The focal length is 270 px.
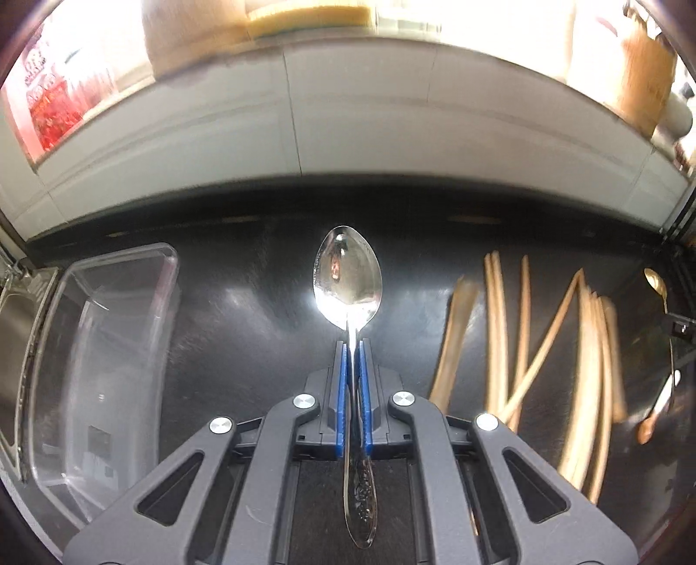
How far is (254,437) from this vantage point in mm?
67

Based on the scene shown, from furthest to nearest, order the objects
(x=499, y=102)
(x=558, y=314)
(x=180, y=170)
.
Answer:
(x=180, y=170) > (x=558, y=314) > (x=499, y=102)

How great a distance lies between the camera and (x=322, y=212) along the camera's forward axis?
25.9 centimetres

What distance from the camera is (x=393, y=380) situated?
9.3cm

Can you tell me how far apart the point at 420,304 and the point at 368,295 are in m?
0.081

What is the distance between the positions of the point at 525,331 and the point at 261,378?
0.693ft

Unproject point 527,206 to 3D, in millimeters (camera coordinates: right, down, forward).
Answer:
(197, -84, 238)

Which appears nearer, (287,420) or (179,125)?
(287,420)

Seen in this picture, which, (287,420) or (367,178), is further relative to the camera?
(367,178)

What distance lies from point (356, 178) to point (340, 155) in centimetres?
2.7

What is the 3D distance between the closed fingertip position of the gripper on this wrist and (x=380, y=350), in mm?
60

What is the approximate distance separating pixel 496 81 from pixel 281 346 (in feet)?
0.897

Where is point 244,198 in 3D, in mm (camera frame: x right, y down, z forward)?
(-106, -85, 247)

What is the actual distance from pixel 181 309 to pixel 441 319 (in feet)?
0.727

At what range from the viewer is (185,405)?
159 millimetres

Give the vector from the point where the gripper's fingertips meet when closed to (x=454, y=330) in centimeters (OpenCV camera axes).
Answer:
(8.1, 0.2, 6.0)

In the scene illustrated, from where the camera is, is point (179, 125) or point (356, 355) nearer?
point (356, 355)

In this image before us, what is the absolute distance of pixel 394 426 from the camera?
0.230 ft

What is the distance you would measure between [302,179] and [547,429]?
11.97 inches

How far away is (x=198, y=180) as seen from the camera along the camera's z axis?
23.5 centimetres

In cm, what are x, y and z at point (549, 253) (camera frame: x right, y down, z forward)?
(22.1, -3.2, 23.3)

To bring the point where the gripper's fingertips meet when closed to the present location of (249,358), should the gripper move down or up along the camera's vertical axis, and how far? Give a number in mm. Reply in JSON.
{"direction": "down", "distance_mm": 22}

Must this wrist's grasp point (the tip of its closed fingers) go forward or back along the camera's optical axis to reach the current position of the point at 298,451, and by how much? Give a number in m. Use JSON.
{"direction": "back", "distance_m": 0.066}

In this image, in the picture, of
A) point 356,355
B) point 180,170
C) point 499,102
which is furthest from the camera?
point 180,170

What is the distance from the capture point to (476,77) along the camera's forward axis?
14.7cm

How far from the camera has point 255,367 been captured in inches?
7.03

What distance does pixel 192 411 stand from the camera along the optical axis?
157 millimetres
